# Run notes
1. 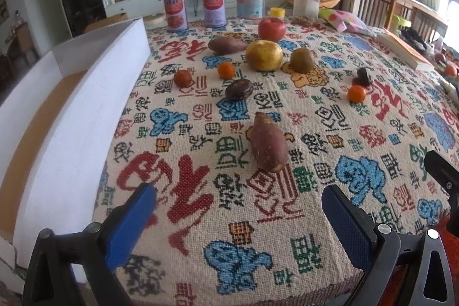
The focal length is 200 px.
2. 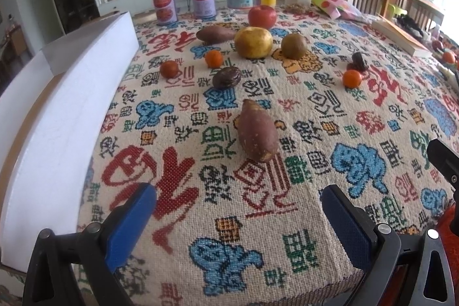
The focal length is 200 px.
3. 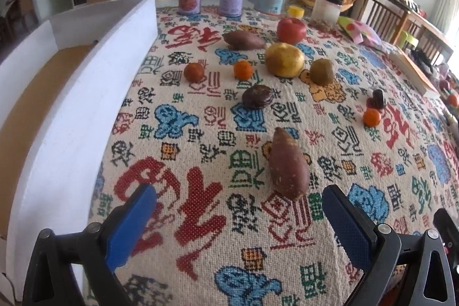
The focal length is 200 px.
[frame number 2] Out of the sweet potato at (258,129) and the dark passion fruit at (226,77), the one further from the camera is the dark passion fruit.
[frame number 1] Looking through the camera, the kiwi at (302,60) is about 33 centimeters away.
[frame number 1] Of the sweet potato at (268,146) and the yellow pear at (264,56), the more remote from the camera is the yellow pear.
